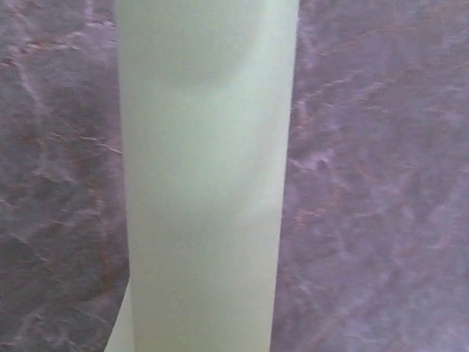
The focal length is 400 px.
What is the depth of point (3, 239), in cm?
13.8
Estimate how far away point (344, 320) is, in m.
0.233
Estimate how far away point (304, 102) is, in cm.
21.3
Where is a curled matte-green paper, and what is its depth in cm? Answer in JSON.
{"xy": [207, 56], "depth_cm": 4.8}
